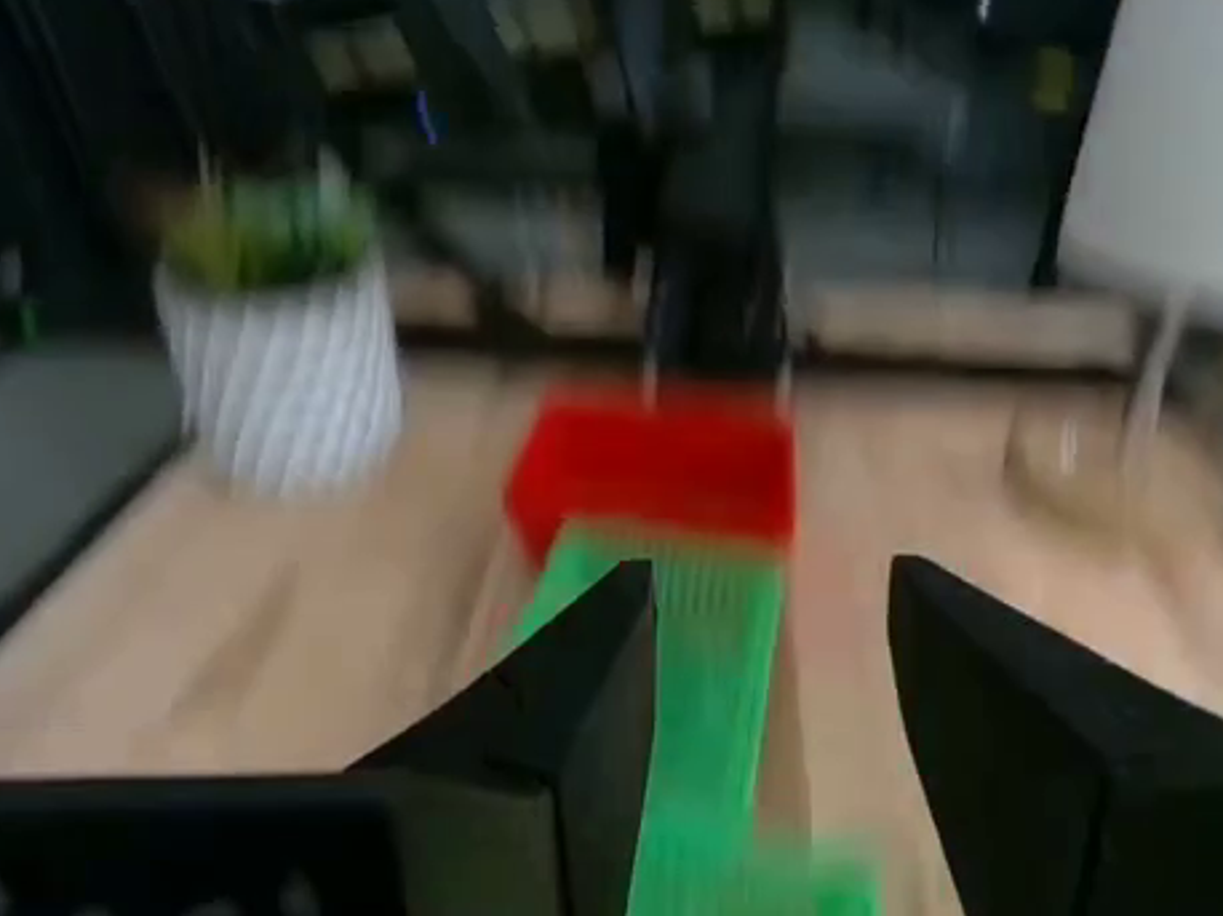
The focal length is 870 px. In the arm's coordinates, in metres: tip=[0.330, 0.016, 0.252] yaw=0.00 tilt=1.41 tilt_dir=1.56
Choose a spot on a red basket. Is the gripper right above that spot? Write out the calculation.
Red basket: at (679, 466)
Spot straight below the gripper: below the picture
Gap right in the picture ~ -0.009 m
Gap up in the picture ~ 0.388 m
Picture right, in the arm's axes = (cos(yaw), sin(yaw)) = (cos(0.00), sin(0.00)) = (1.000, 0.000)
Picture up, in the arm's axes = (-sin(yaw), cos(yaw)) = (0.000, 1.000)
Move = gap right * picture right + gap up * picture up = -0.009 * (1.000, 0.000) + 0.388 * (0.000, 1.000) = (-0.009, 0.388) m
Goal = tip + move = (0.330, 0.016) + (-0.009, 0.388) = (0.321, 0.404) m
Length of the move = sqrt((-0.009)**2 + 0.388**2) = 0.388 m
Lined up (within 0.02 m)? 0.388 >= 0.02, so no
